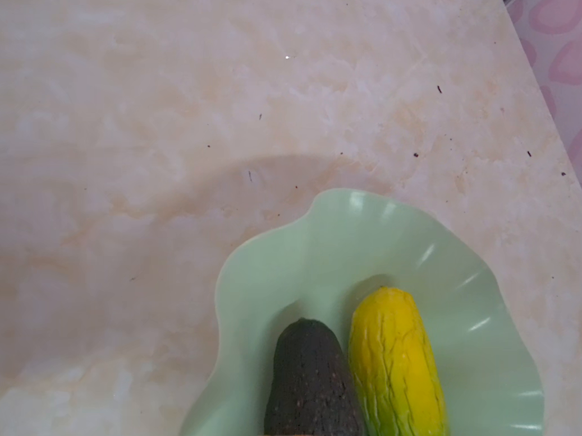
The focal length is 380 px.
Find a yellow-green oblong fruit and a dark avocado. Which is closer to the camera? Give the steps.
Yellow-green oblong fruit: at (393, 369), depth: about 21.5 cm
Dark avocado: at (311, 399), depth: about 18.7 cm
Comparison: 18.7 < 21.5
Closer: dark avocado
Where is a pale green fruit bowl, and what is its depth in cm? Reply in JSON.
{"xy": [363, 242], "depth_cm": 23.1}
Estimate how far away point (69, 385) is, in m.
0.183
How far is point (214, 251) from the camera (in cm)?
23.5
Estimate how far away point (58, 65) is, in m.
0.221
